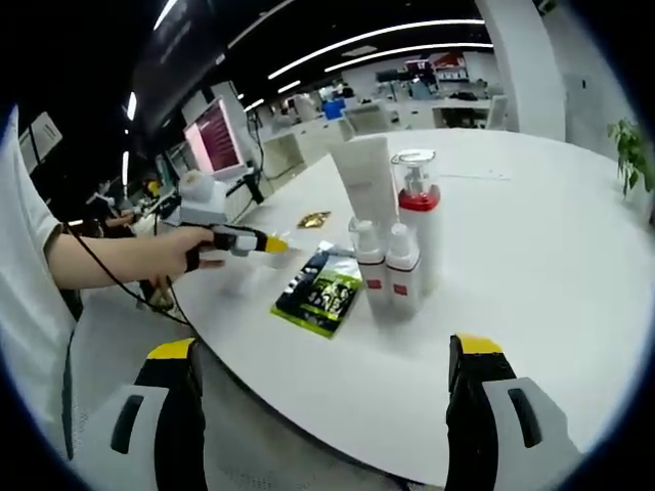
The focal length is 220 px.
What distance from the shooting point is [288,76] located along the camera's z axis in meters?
4.101

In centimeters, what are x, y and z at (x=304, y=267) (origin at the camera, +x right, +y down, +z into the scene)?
(-3.3, 3.6, 36.9)

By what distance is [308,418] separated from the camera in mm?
173

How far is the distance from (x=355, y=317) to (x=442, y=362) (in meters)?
0.122

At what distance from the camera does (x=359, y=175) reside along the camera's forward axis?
0.675 ft

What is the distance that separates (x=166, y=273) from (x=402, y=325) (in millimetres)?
324

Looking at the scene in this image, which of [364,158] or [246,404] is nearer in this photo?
[364,158]

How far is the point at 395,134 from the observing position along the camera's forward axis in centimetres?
95.8

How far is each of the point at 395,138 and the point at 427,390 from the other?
0.991 meters

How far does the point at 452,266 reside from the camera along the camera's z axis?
26.4cm

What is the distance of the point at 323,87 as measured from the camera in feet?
14.841

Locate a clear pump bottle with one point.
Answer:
(418, 210)

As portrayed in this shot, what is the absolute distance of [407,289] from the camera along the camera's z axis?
0.200 metres

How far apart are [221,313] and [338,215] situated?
315 millimetres

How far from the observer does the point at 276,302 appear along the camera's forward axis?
1.066ft

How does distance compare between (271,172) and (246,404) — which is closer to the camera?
(246,404)

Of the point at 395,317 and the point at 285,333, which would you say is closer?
the point at 395,317

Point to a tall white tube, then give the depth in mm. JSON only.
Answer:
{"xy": [363, 179], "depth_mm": 206}

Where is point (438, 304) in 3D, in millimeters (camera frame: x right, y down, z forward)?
(139, 70, 230)
